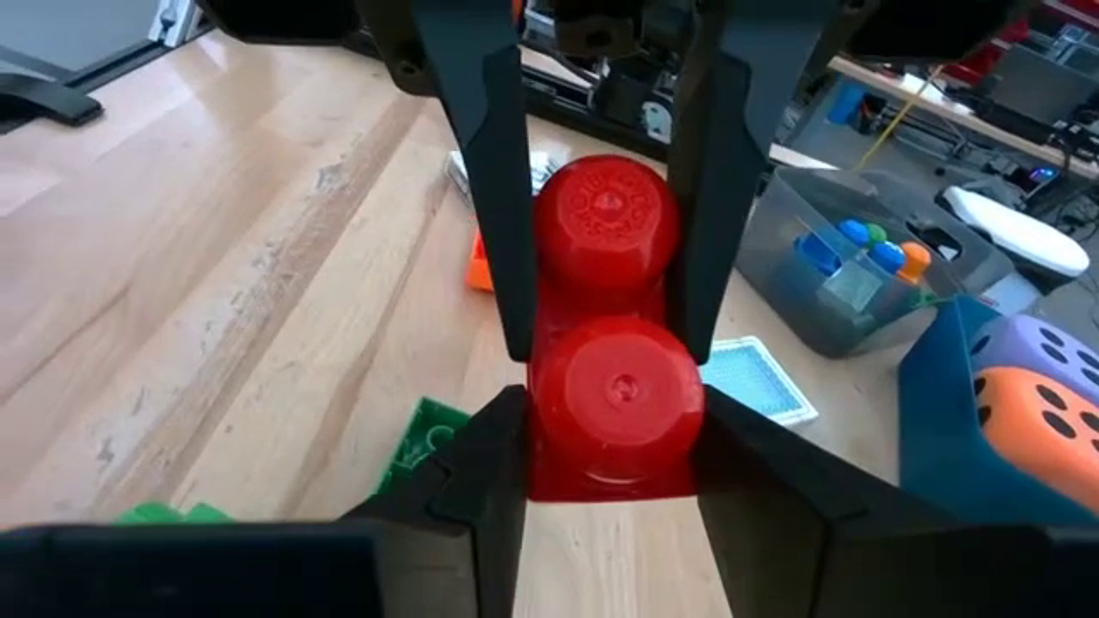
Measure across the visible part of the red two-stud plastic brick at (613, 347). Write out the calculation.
True size ≈ 5.9 cm
Edges: (608, 156), (618, 498)
Apparent size = √((618 − 608)² + (498 − 156)²) = 342 px
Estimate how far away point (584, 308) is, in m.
0.10
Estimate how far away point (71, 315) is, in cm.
24.2
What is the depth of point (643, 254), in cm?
9.5
